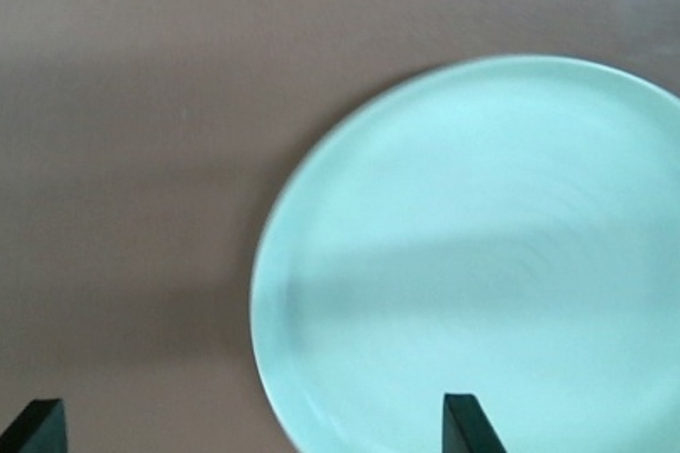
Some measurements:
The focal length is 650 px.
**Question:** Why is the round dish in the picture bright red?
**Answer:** It isn't red; the dish is a pale mint or turquoise colour.

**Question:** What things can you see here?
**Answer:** A pale blue-green plate on a brownish surface, with two dark gripper fingertips at the bottom edge.

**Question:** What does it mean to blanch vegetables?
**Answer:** Boil them briefly, then cool them in ice water.

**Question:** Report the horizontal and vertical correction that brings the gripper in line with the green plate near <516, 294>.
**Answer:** 94 millimeters to the right, 5 millimeters up

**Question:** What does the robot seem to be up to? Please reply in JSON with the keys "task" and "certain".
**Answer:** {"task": "possibly reaching for or positioning over a plate", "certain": false}

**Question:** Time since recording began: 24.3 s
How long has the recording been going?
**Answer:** 24.3 seconds

